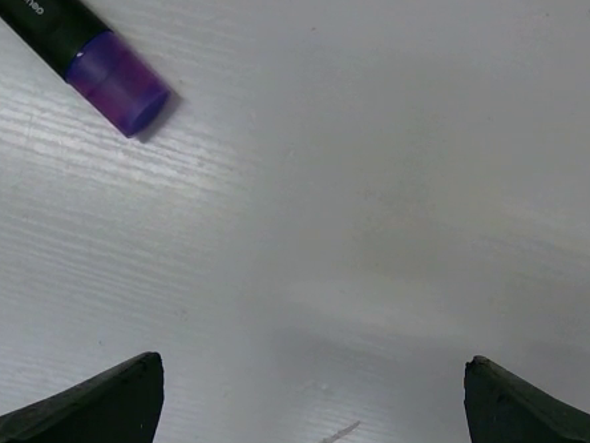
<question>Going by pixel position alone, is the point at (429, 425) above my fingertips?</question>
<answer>No.</answer>
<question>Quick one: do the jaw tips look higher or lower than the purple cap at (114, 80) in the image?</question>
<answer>In the image, the jaw tips appear lower than the purple cap at (114, 80).</answer>
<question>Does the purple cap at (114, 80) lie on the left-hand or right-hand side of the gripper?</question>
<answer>Pretty sure it's left.</answer>
